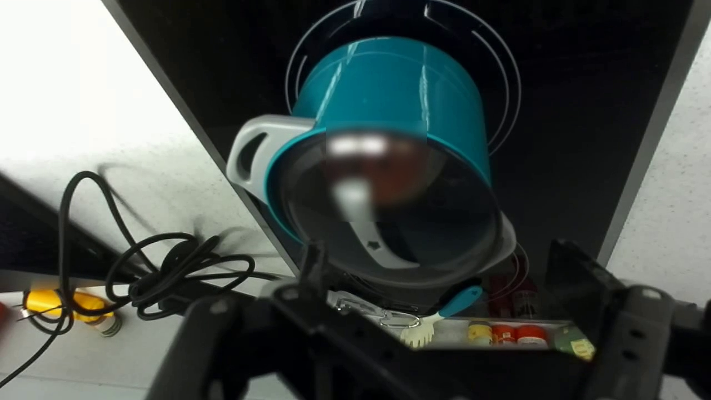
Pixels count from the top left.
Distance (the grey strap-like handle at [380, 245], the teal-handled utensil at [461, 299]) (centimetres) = 25.3
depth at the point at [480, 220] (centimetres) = 18.8
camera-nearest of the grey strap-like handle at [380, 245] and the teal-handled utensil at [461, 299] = grey strap-like handle
